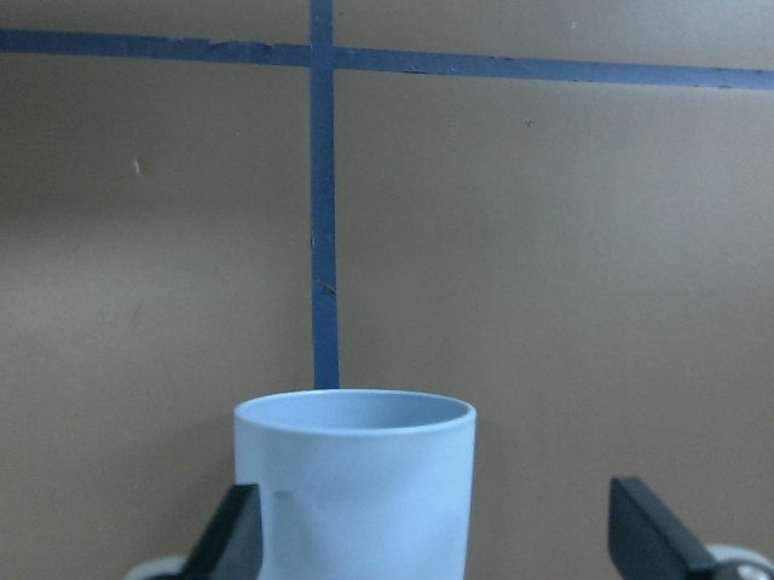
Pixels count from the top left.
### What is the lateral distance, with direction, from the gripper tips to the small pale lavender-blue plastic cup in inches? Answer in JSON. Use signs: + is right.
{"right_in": -0.8}

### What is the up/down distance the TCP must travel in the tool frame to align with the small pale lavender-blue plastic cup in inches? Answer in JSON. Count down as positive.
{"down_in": -0.5}

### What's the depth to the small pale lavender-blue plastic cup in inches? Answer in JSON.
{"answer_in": 5.8}

